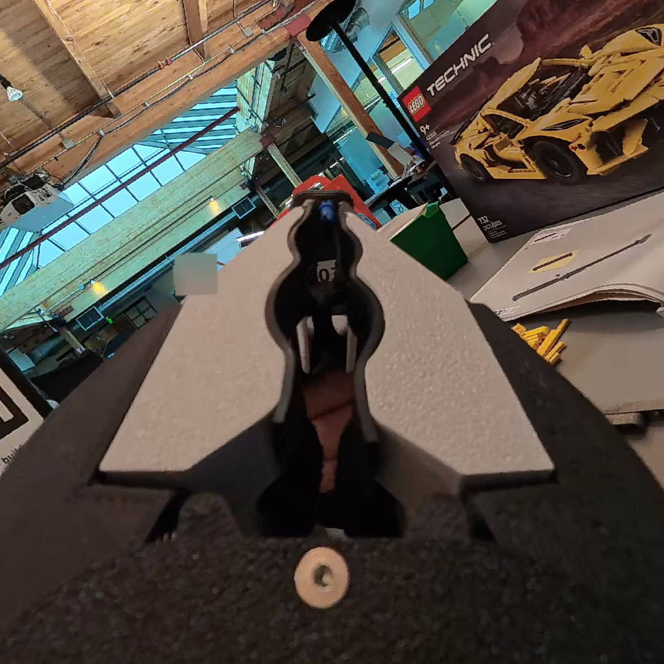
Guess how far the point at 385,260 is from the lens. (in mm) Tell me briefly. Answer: 107mm from the camera.
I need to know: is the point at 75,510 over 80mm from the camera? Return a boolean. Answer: false
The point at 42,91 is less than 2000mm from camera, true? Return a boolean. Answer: false
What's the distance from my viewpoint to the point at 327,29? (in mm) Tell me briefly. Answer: The depth is 2936mm.
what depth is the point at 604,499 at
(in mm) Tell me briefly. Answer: About 65mm.
